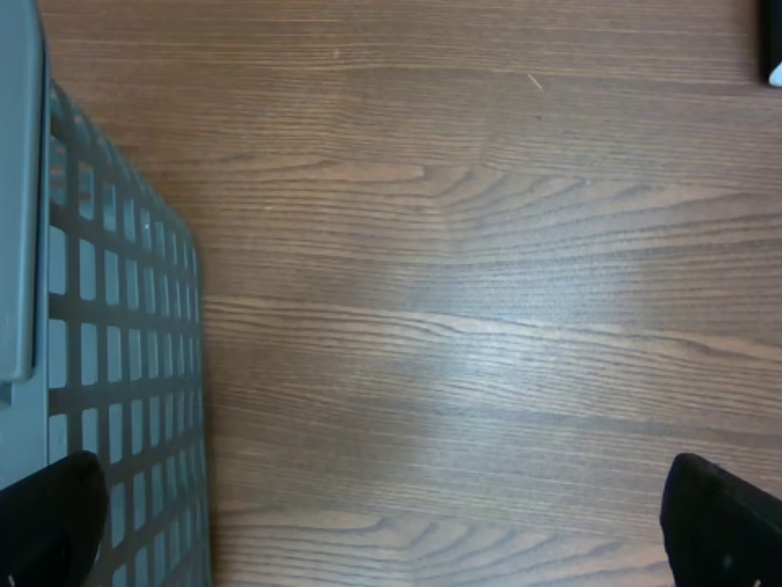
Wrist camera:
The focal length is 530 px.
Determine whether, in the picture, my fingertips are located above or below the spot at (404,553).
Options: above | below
above
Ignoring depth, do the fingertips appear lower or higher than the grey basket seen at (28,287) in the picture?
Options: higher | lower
lower
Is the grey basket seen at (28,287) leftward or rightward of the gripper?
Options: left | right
left
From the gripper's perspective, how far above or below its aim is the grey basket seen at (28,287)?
0.2 cm up
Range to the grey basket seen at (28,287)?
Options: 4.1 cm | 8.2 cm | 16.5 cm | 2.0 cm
16.5 cm
